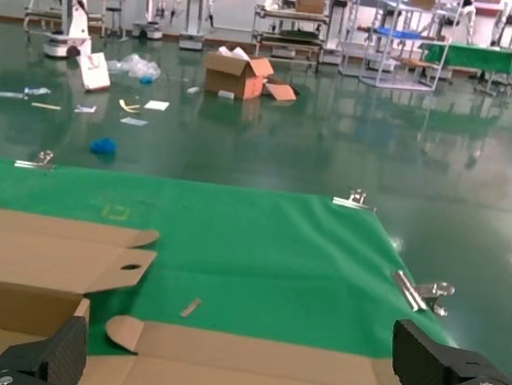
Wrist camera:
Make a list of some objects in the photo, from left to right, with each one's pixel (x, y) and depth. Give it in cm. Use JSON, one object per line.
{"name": "clear plastic bag", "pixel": [135, 66], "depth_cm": 488.9}
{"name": "open cardboard box", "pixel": [245, 79], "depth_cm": 422.4}

